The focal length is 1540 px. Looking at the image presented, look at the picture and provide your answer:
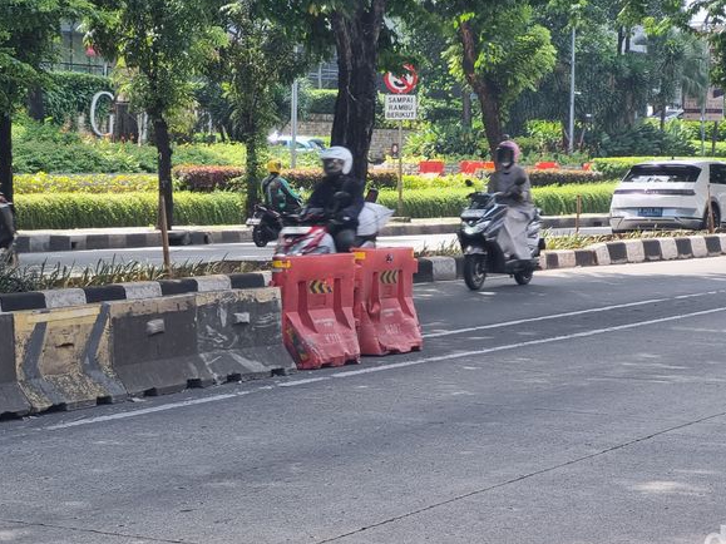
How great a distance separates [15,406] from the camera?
385 inches

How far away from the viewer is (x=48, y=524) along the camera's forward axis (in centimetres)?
690

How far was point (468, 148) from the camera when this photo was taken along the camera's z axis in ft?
232

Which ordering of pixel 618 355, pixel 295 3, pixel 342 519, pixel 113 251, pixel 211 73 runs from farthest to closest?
1. pixel 211 73
2. pixel 113 251
3. pixel 295 3
4. pixel 618 355
5. pixel 342 519

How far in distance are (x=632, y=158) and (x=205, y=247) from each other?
38133 millimetres

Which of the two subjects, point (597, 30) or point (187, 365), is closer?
point (187, 365)

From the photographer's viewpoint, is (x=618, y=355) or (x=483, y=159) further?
(x=483, y=159)

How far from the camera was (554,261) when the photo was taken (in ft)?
77.5

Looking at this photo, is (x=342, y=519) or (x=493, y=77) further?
(x=493, y=77)

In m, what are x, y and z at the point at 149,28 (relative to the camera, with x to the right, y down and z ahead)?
(-3.81, -4.36, 27.46)

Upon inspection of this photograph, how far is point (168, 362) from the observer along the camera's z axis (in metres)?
11.1

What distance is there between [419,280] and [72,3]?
626cm

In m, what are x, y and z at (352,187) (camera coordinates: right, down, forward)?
(-0.10, -0.80, 14.56)

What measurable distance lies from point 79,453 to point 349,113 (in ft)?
42.2

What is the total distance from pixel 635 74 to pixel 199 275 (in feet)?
217

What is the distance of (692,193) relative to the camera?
96.3 feet

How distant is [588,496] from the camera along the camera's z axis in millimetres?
7475

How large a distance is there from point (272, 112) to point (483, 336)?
18762 mm

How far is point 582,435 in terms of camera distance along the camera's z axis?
918 centimetres

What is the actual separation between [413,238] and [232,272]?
55.9 ft

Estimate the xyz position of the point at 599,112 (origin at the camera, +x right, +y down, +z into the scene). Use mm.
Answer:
(11781, -7948, 76246)

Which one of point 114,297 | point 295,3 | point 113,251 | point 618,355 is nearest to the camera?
point 114,297

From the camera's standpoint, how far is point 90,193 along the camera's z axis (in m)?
32.3
